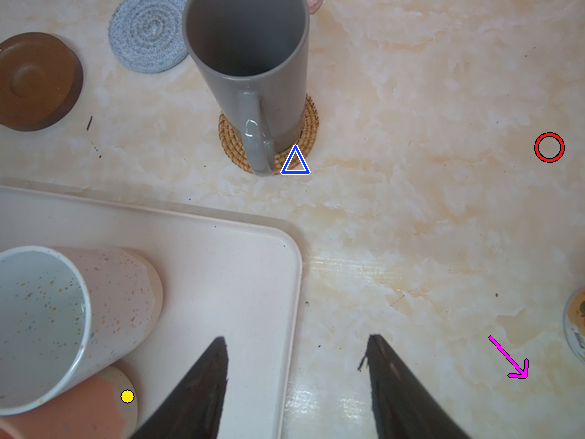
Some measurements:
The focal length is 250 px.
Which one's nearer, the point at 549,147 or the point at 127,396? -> point at 127,396
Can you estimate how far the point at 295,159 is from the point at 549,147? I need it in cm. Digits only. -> 27.0
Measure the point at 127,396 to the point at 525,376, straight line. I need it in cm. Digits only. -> 35.3
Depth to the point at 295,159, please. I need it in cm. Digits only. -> 25.7
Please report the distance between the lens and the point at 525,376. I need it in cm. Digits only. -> 22.7
